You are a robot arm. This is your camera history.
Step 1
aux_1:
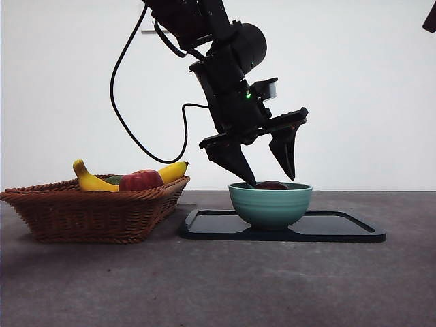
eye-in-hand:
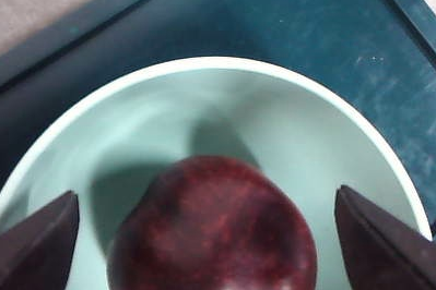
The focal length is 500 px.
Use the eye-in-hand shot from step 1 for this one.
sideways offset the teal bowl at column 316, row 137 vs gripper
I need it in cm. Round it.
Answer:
right by 3cm
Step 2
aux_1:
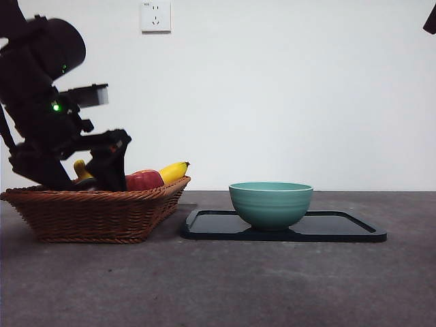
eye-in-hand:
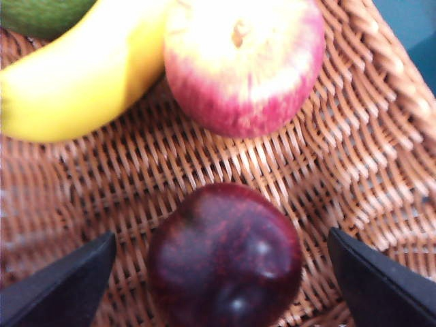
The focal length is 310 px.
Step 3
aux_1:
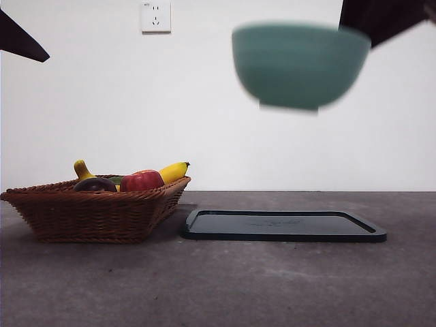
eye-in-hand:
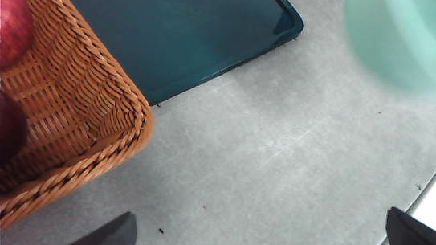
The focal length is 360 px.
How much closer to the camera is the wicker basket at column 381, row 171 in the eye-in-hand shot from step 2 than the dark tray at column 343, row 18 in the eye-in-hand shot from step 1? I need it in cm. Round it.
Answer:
7cm
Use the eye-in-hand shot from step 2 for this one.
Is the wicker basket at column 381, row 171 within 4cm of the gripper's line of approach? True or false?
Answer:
false
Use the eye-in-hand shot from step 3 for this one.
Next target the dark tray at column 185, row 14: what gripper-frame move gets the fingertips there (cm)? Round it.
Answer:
left by 9cm / up by 5cm / forward by 34cm
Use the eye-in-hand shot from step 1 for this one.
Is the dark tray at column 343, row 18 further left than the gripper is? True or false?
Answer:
false
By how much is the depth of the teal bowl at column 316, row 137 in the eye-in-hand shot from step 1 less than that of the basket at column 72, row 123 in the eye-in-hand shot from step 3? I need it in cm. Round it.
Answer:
15cm
